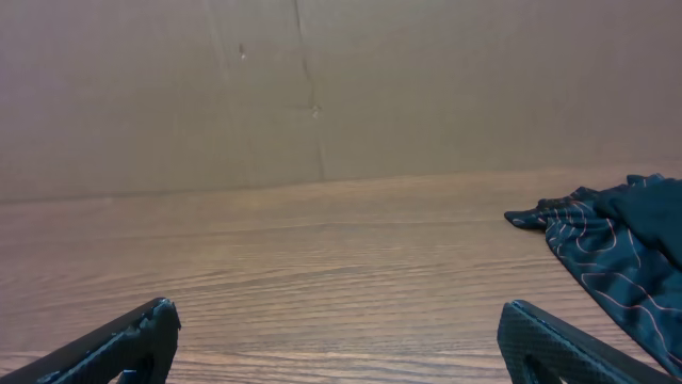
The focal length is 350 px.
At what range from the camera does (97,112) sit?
2.073 feet

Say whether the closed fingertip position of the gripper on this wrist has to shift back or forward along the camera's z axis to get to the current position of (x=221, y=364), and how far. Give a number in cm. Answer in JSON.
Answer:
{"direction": "forward", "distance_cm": 21.1}

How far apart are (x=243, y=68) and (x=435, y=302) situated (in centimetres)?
46.2

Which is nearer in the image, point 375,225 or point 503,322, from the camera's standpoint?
point 503,322

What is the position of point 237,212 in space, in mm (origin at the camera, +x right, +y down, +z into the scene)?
(-167, 37, 576)

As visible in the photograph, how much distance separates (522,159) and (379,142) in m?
0.246

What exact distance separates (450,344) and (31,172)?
85.4 centimetres

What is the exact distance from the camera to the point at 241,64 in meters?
0.567

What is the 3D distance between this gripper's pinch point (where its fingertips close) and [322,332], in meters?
0.252

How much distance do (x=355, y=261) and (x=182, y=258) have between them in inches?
9.33

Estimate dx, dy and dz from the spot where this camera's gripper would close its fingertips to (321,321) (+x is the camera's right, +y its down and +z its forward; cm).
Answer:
(-1.6, 9.3, 24.4)

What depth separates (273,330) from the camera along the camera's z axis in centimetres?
33.6

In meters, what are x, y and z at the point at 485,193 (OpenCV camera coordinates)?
(0.227, 0.004, 0.530)

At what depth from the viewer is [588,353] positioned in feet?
0.208

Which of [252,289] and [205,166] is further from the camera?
[205,166]

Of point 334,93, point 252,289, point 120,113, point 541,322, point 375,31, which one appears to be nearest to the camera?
point 541,322

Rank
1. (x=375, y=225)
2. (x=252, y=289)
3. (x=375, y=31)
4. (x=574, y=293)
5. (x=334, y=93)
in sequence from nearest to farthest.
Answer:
(x=574, y=293), (x=252, y=289), (x=375, y=225), (x=375, y=31), (x=334, y=93)

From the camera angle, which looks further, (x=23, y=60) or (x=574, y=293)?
(x=23, y=60)

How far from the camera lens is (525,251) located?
15.53 inches

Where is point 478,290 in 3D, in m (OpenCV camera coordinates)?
(0.143, 0.101, 0.348)

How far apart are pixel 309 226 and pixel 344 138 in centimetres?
18.3

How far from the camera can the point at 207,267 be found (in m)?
0.445

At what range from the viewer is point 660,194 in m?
0.372

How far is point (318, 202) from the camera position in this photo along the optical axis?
57.2 cm

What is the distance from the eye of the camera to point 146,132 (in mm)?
639

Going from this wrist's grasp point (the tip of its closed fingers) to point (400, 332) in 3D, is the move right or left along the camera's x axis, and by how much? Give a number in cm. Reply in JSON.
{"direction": "right", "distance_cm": 5.7}

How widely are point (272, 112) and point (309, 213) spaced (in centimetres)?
19.3
